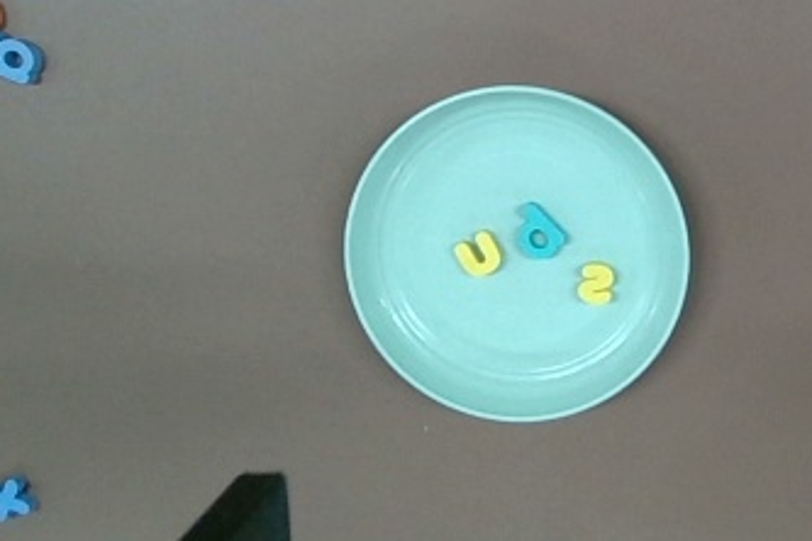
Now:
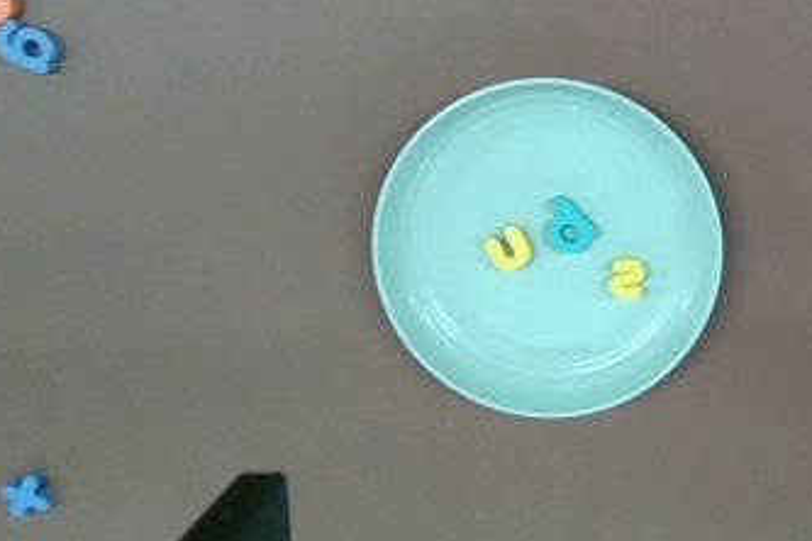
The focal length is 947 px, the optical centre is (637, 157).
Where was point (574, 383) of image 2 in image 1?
[544, 388]
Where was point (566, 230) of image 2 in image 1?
[536, 236]
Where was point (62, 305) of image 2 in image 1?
[43, 311]
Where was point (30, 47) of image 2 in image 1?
[12, 58]
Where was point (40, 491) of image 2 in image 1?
[21, 494]
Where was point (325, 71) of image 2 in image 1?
[299, 81]
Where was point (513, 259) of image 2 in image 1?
[484, 265]
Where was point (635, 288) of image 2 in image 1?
[604, 293]
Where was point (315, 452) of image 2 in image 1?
[293, 456]
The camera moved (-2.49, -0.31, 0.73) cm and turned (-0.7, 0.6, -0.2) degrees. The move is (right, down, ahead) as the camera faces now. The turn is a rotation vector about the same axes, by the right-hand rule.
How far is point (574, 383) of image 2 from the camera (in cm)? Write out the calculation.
Match in image 1: (544, 388)
Lens distortion: small
Without the rotation = (544, 388) rotated by (0.7, -0.6, 0.2) degrees = (533, 376)
Shift in x = 533 - 574 = -41 px
Pixels from centre = 533 - 637 = -104 px
Depth = (focal length × move right - pixels from centre × move ahead) / shift = (947 × (-2.49) - (-104) × 0.73) / (-41) = (-2358.03 - (-75.92)) / (-41) = -2282.11 / (-41) = 55.7 cm
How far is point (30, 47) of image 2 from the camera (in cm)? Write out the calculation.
Match in image 1: (12, 58)
Lens distortion: too large to triangulate
Depth ≈ 54.5 cm
